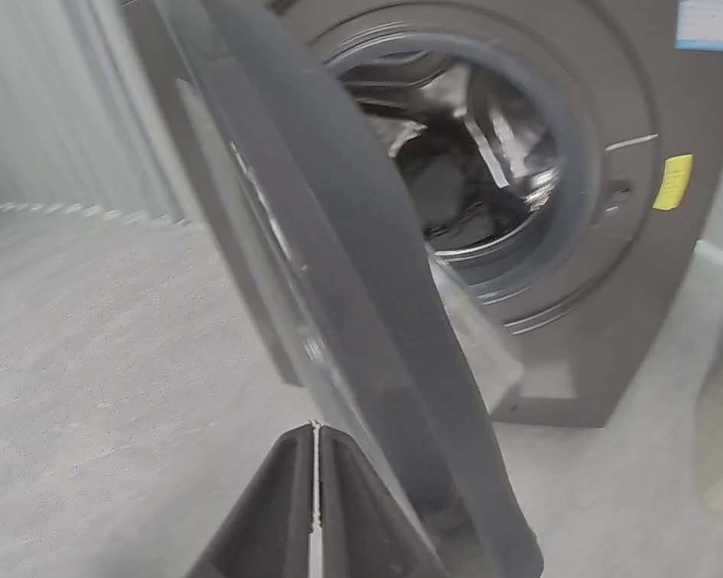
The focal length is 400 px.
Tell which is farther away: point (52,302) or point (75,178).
point (75,178)
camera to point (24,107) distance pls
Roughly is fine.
approx. 119 centimetres
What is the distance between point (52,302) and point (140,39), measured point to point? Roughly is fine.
approx. 122 centimetres
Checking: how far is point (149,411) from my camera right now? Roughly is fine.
approx. 80 centimetres
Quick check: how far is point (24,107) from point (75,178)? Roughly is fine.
approx. 40 centimetres
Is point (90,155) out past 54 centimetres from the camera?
yep
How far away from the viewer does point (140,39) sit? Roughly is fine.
approx. 33 centimetres
